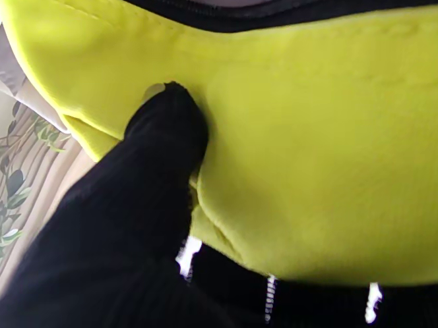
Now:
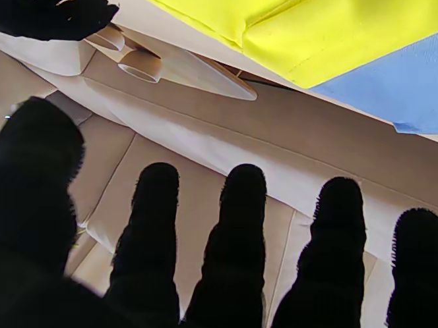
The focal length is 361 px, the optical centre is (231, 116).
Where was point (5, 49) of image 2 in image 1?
out of view
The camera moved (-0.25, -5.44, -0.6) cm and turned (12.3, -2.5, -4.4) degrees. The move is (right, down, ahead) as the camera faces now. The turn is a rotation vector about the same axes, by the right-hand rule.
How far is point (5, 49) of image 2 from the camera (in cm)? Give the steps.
Match in image 1: out of view, so can't triangulate
Depth by eye ≈ 97.7 cm
